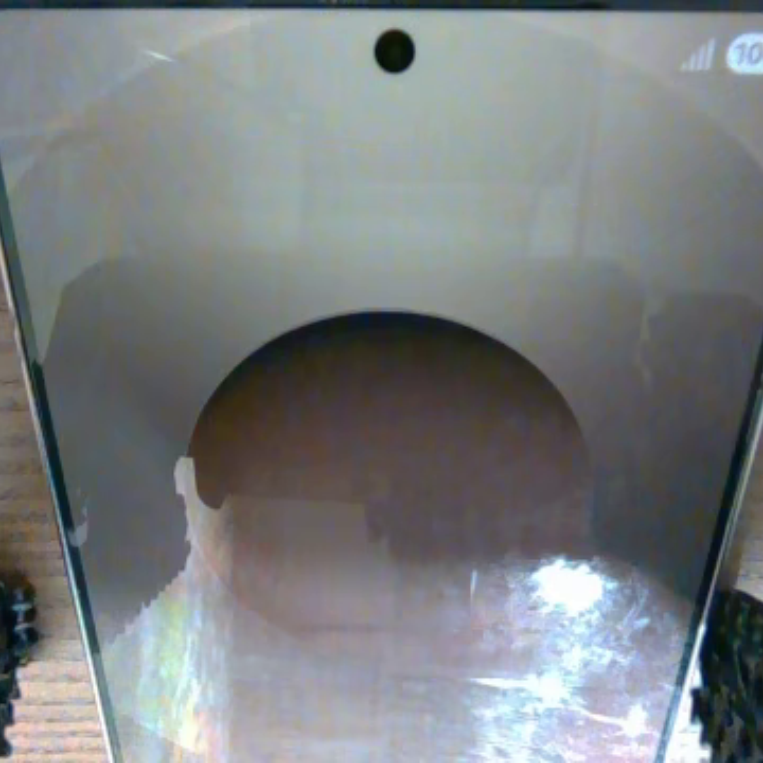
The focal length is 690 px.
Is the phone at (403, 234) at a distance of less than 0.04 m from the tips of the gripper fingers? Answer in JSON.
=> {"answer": false}
